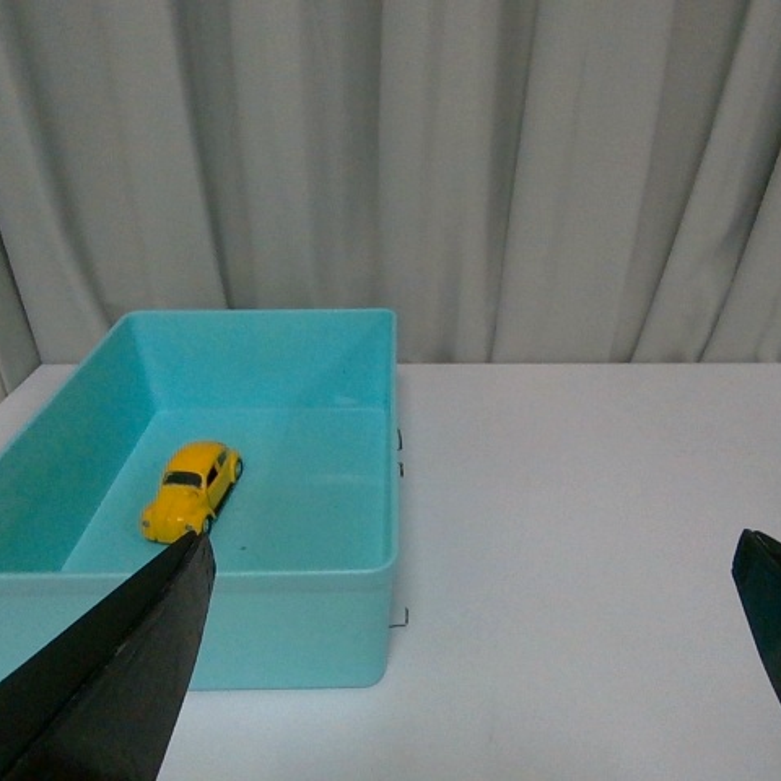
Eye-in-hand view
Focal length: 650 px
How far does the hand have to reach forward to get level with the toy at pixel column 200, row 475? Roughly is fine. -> 12 in
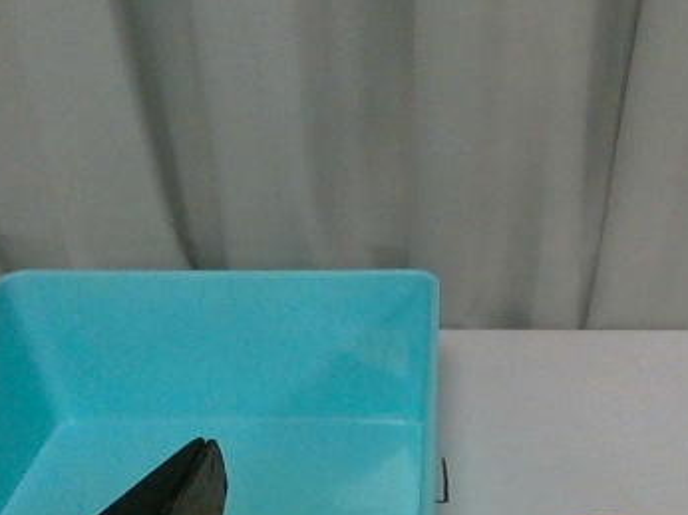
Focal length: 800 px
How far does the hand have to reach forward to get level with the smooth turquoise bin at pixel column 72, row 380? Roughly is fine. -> 12 in
